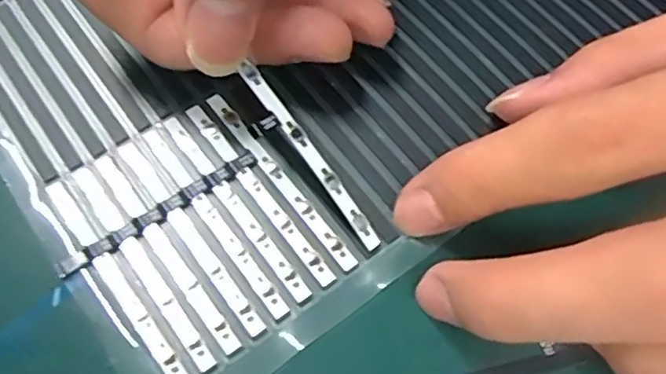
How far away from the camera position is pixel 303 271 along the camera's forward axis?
0.149 metres

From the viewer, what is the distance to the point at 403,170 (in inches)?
6.47

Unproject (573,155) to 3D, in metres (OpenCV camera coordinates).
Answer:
(0.048, -0.006, 0.125)

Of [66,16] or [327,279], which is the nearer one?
[327,279]

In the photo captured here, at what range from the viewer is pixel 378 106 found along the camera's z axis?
17.3 centimetres

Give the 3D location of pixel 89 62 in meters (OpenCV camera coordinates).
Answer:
(-0.070, -0.036, 0.180)

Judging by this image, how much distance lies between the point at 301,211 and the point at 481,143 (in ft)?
0.154

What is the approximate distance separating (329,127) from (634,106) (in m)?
0.076

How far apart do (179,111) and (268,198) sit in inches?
1.40

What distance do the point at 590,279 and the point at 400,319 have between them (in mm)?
48

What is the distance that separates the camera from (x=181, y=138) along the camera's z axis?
0.538 ft

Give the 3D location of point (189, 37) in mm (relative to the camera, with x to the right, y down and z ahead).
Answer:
(-33, -35, 146)

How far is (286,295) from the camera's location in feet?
0.480

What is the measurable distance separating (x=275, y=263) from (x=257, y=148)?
3.2cm

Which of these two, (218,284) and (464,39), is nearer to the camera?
(218,284)

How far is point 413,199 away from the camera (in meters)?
0.150

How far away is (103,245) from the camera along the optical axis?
0.490 feet

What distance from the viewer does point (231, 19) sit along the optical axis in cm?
14.6

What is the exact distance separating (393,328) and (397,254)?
1.8cm

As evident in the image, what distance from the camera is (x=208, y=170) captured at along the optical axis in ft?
0.525

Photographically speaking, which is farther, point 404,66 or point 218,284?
point 404,66
